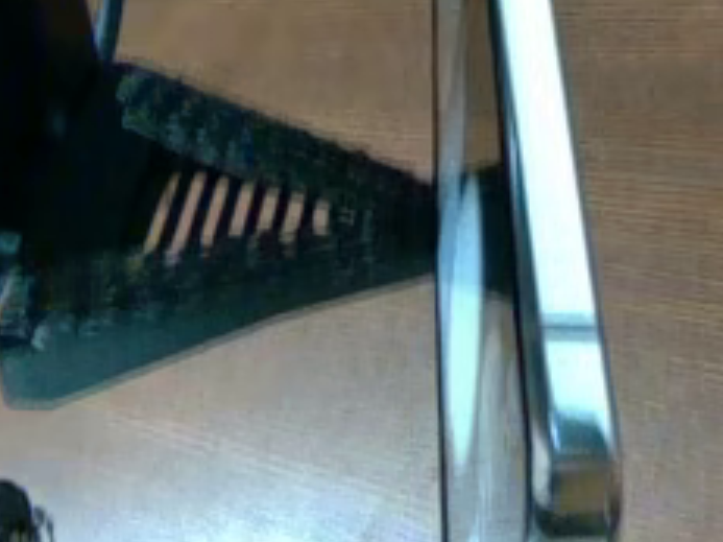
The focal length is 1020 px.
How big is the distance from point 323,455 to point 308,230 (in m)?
0.16

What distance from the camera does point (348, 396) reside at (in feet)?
1.05

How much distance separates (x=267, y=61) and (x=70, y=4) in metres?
0.20

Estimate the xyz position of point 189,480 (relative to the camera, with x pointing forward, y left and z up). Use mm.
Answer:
(360, 56, -69)

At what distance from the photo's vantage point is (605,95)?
27.7cm

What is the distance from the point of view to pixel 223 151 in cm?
18.5

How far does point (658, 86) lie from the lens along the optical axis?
0.27 m

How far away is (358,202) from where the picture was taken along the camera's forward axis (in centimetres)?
17.5

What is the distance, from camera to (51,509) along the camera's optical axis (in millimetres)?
407

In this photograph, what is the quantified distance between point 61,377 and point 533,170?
103 millimetres

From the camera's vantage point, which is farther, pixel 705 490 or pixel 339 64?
pixel 339 64

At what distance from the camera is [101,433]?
0.40 metres

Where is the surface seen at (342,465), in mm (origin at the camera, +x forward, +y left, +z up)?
(315, 4, -57)

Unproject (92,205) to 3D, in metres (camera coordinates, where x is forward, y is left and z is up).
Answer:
(0.179, 0.045, 0.012)

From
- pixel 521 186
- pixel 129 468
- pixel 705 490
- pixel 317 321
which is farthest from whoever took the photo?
pixel 129 468

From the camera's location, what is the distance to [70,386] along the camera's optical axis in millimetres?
172

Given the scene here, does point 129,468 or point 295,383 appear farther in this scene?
point 129,468

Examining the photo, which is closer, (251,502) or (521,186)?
(521,186)

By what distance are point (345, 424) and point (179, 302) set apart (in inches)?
6.28

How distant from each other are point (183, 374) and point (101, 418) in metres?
0.05

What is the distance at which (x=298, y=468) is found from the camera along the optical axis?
328mm

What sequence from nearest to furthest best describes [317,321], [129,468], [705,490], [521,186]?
1. [521,186]
2. [705,490]
3. [317,321]
4. [129,468]

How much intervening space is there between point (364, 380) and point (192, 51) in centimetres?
16.7
